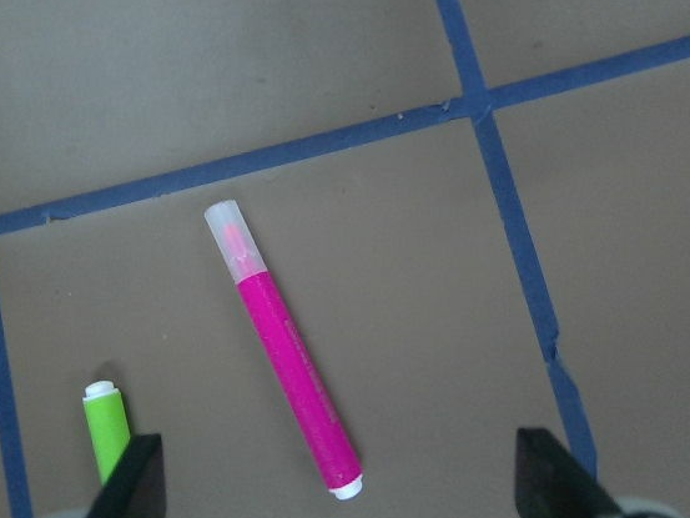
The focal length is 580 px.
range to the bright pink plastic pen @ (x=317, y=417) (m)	0.238
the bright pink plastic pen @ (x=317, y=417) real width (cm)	1.5
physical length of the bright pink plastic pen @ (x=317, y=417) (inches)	5.3
